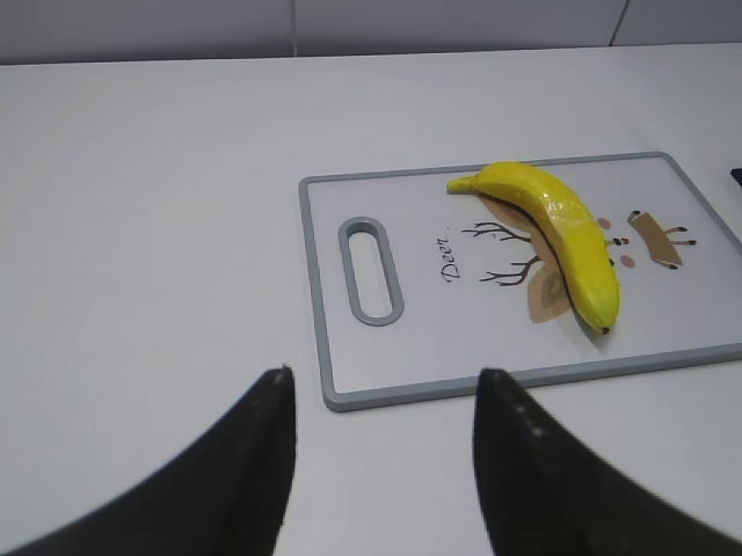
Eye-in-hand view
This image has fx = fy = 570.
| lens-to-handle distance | 476 millimeters |
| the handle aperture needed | 40 millimeters |
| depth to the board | 442 millimeters |
